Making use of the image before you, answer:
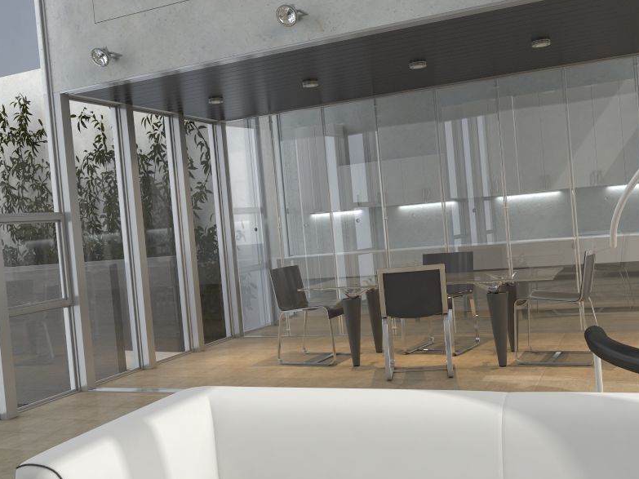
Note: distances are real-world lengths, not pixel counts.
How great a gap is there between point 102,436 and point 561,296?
4.88 m

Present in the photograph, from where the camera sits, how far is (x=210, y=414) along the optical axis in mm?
2694

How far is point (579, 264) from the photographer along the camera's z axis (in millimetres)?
7394

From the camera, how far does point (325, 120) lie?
8.43 metres

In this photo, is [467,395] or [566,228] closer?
[467,395]

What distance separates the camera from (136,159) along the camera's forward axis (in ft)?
24.2

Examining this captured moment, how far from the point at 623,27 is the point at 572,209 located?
6.75 feet

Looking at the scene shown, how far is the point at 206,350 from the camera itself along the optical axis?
8226 millimetres

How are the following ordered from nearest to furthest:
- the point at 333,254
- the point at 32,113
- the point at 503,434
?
the point at 503,434 < the point at 32,113 < the point at 333,254

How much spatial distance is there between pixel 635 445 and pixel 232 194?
7.26 meters

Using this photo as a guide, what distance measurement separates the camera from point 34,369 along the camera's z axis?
6.09m

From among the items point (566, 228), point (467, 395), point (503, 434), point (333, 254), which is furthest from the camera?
point (333, 254)

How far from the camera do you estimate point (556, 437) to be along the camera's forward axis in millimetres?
2168

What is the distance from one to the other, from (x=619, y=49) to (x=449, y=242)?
8.32 ft

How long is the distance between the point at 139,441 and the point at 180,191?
19.7 ft

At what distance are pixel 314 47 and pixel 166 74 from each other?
1317 millimetres

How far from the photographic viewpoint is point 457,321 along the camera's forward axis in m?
7.93

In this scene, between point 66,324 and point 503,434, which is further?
point 66,324

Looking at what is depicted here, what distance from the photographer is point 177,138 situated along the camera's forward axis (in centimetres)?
812

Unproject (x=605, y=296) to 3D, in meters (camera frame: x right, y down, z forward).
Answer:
(2.86, 0.57, 7.30)

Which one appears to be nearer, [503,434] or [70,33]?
[503,434]

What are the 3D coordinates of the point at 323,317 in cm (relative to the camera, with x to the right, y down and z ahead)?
(5, 92, 855)

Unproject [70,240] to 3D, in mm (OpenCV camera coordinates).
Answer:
(-2235, 7, 6469)
